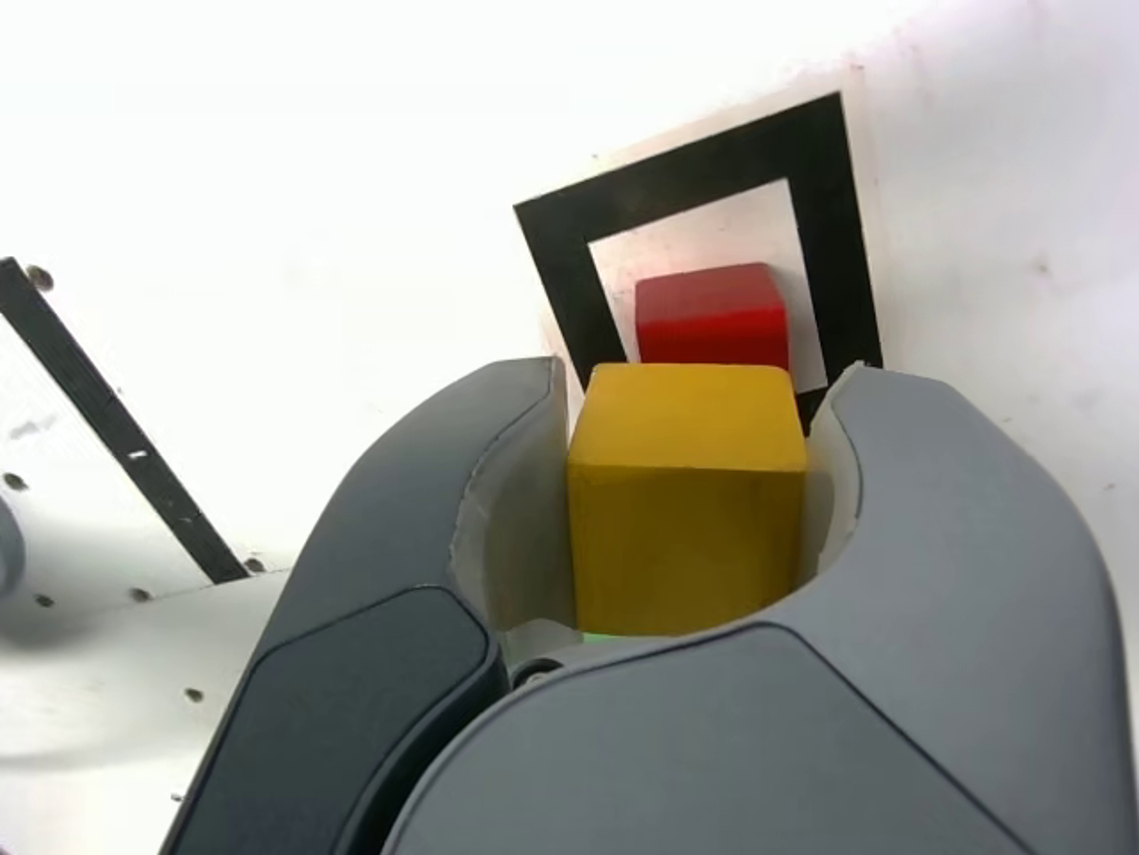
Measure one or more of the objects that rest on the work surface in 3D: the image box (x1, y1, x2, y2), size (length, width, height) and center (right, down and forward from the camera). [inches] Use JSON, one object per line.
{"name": "red cube", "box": [635, 264, 790, 370], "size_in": [1.5, 0.6, 1.7], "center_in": [1.5, -1.4, 7.9]}

